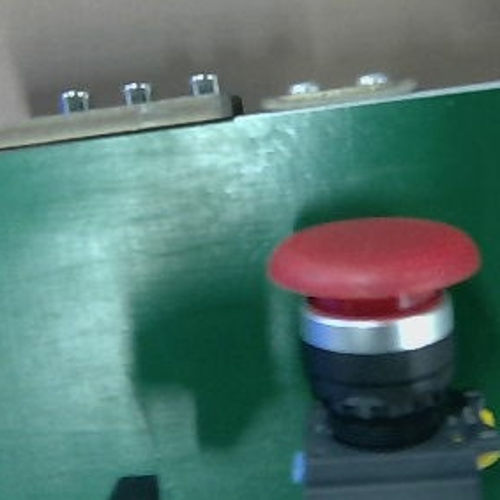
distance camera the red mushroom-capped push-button 0.156 m.
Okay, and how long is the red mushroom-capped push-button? 0.042 m.
